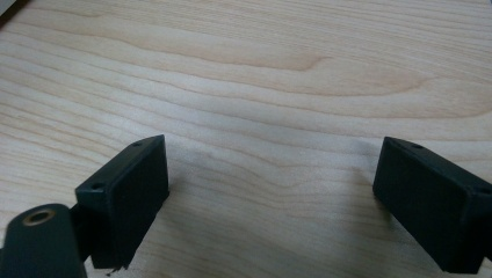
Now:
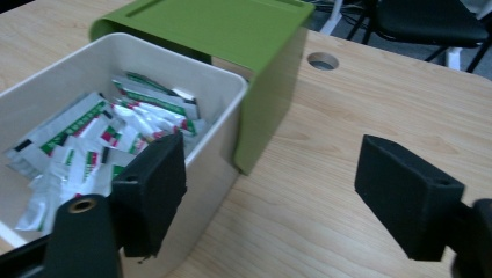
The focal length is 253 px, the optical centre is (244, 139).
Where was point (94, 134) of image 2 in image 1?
out of view
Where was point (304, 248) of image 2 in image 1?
[135, 58]
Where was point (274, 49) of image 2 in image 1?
out of view
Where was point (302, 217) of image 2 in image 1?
[138, 23]
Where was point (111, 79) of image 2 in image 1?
out of view
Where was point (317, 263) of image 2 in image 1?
[153, 73]
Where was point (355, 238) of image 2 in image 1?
[220, 33]
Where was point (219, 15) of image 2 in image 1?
out of view
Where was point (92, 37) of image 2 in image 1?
out of view
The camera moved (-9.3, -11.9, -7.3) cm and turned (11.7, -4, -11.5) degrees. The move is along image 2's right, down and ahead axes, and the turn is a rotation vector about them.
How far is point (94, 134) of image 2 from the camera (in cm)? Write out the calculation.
In image 1: out of view, so can't triangulate
Estimated depth ≈ 20.4 cm
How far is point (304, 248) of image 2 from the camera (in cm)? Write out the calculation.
In image 1: (135, 58)
Lens distortion: small
Corrected for the turn = (135, 58) rotated by (-11.7, 4, 11.5) degrees = (172, 96)
Shift in y = 96 − 248 = -152 px
Pixels from centre = 96 − 139 = -43 px
Depth = (focal length × move down − pixels from centre × move ahead) / shift = (253 × (-11.9) − (-43) × (-7.3)) / (-152) = (-3010.7 − 313.9) / (-152) = -3324.6 / (-152) = 21.9 cm
